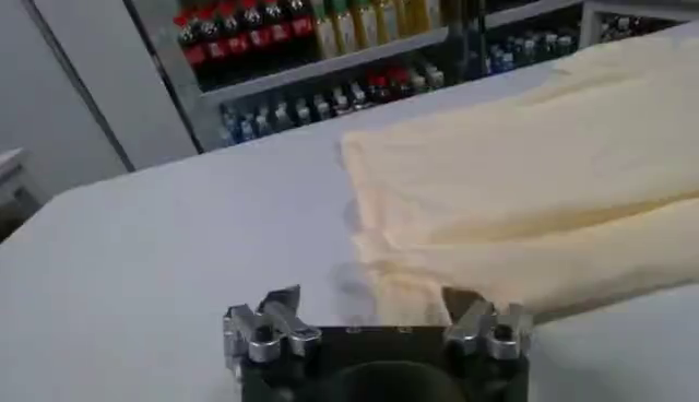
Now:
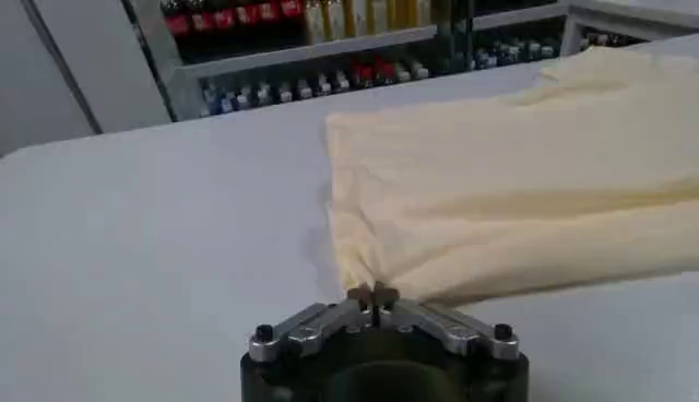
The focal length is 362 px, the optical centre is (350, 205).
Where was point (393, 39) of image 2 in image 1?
[406, 46]
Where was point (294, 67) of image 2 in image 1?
[310, 82]
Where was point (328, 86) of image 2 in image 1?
[344, 99]
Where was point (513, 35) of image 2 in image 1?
[528, 28]
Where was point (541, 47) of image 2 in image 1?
[557, 38]
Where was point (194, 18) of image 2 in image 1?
[211, 45]
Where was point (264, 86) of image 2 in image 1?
[282, 105]
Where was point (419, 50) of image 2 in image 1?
[433, 54]
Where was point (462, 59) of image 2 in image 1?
[476, 59]
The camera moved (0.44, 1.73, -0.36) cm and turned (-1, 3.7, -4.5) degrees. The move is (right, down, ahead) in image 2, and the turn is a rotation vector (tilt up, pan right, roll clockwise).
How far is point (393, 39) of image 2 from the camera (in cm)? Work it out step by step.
In image 1: (406, 46)
Lens distortion: small
Without the rotation = (406, 46) rotated by (1, -3.7, 4.5) degrees = (395, 44)
Parallax in y = 44 − 39 = 5 px, too small to triangulate
Depth ≈ 122.7 cm
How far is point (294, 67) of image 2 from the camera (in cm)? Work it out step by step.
In image 1: (310, 82)
Lens distortion: small
Without the rotation = (310, 82) rotated by (1, -3.7, 4.5) degrees = (296, 70)
Parallax in y = 70 − 67 = 3 px, too small to triangulate
Depth ≈ 144.8 cm
